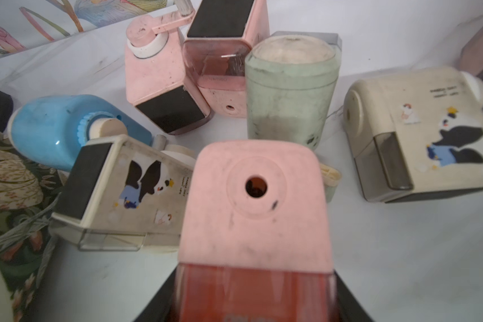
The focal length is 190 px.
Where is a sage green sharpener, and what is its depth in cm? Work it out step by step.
Pixel: (290, 93)
Endpoints: (246, 79), (332, 96)
Apparent size = √((332 − 246)² + (96 − 79)²) = 88 px
Real size ≈ 5.1 cm
Distance from the camera = focal length × real size / apparent size = 190 × 5.1 / 88 = 11.0 cm
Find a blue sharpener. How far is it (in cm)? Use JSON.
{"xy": [55, 128], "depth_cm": 13.4}
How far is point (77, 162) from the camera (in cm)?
11.5
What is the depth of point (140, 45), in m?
0.16
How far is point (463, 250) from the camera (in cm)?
12.4
